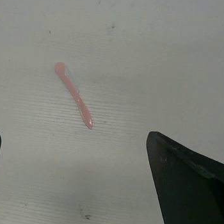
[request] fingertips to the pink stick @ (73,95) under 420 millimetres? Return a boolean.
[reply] True
